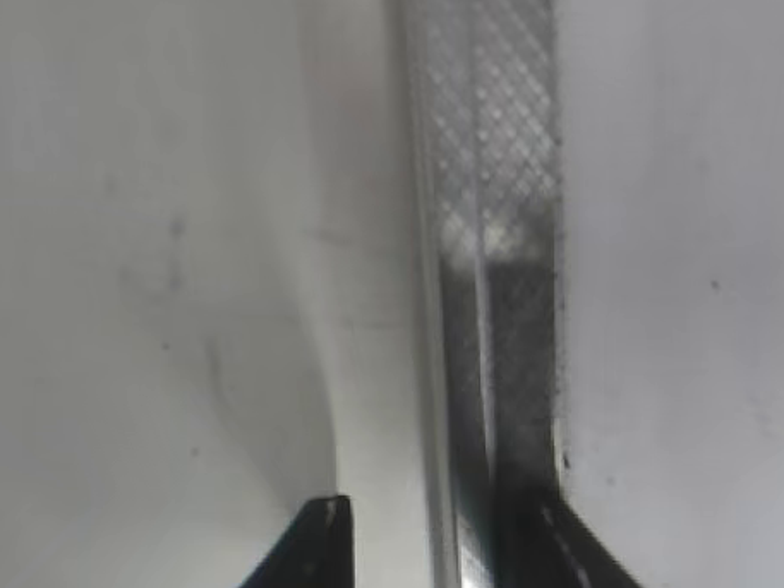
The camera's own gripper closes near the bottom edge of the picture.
From the gripper's perspective, how far above or below its aim is the frame rail seen at (493, 210)? (Unit: inches) A rough figure will do. Return JSON. Count up as positive. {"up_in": 2}
